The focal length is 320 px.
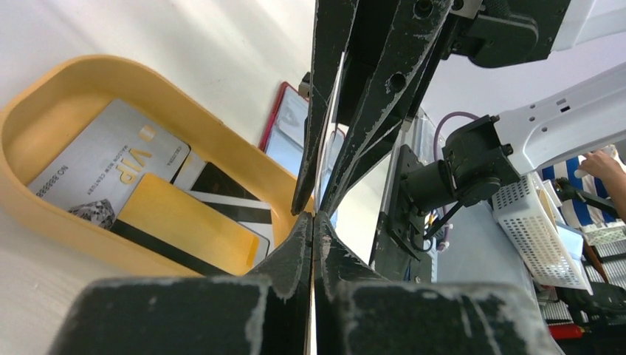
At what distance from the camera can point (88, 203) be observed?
167 millimetres

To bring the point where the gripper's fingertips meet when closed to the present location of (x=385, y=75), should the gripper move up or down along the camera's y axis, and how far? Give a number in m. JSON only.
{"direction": "up", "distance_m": 0.066}

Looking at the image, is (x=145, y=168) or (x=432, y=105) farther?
(x=432, y=105)

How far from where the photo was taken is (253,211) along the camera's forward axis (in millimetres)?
249

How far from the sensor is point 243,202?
24.6cm

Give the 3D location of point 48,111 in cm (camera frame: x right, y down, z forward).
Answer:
(-14.5, -3.6, 16.9)

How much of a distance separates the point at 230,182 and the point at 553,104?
0.345m

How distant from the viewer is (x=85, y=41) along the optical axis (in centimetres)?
21.3

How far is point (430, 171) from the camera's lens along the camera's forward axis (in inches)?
16.92

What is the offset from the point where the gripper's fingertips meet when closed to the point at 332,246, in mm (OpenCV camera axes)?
(6, 3, -50)

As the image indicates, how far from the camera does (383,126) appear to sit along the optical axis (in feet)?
0.590

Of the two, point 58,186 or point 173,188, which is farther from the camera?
point 173,188

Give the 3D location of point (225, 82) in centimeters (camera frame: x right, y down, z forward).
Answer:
(-8.6, -8.9, 29.5)

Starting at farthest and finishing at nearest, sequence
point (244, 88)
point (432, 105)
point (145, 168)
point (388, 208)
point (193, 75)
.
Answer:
point (432, 105) > point (388, 208) > point (244, 88) > point (193, 75) > point (145, 168)

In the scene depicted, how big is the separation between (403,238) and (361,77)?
272 mm

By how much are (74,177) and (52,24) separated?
11.2 centimetres

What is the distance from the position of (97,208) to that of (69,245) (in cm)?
2.2

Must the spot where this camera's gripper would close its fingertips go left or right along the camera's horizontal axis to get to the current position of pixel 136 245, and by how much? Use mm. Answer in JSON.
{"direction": "left", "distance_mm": 83}

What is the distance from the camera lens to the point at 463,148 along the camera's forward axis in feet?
1.290

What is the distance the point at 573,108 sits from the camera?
1.065ft

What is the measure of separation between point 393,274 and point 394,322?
0.360 m

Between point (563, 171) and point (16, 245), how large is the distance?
1612 millimetres

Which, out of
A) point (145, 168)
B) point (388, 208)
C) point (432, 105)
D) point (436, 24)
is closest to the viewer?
point (436, 24)

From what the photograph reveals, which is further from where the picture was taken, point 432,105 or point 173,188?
point 432,105

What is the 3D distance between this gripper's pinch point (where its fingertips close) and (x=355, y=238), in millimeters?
205

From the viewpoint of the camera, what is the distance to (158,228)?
186mm

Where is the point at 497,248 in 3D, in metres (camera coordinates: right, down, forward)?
(0.397, 0.155, 0.699)
